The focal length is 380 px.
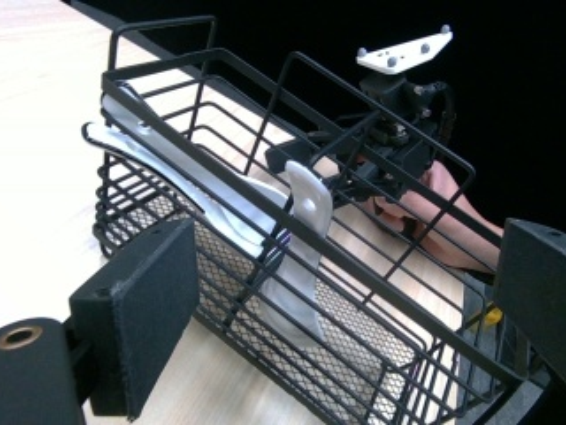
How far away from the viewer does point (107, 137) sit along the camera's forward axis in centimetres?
17.5

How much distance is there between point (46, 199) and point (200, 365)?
0.153 metres

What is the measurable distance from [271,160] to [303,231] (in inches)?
7.75

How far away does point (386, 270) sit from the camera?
0.325 meters

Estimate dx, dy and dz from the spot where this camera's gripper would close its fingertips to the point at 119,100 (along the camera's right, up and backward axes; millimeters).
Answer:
(-85, 52, -48)

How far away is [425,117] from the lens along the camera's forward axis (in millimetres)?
292

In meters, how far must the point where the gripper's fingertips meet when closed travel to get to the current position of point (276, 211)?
0.038

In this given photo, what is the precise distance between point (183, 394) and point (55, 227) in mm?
134

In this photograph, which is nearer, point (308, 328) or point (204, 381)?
point (308, 328)

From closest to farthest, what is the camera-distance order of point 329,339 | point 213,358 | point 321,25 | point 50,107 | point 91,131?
point 91,131 < point 213,358 < point 329,339 < point 50,107 < point 321,25

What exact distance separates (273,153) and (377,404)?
204 millimetres

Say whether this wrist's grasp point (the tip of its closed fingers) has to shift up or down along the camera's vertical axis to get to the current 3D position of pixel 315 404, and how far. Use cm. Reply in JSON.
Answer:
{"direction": "down", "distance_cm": 9.3}

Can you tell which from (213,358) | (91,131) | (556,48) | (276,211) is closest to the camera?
(276,211)

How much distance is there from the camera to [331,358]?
24.9cm

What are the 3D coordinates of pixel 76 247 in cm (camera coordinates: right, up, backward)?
(-12.8, -2.2, -24.8)

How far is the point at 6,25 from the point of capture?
0.388 meters

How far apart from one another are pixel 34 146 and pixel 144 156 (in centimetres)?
16.5

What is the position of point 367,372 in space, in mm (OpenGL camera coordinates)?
(56, -106, -250)

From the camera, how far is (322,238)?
0.137m

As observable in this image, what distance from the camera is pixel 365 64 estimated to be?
0.296 metres

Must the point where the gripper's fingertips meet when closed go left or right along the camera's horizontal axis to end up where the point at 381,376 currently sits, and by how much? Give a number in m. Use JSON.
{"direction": "right", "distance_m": 0.045}

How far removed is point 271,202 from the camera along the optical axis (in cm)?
14.2

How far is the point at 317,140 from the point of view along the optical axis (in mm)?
338

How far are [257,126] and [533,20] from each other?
2.392ft

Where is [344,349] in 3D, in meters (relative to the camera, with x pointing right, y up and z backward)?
(0.041, -0.092, -0.255)

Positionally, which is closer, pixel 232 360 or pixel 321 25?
pixel 232 360

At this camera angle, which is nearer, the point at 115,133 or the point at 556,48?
the point at 115,133
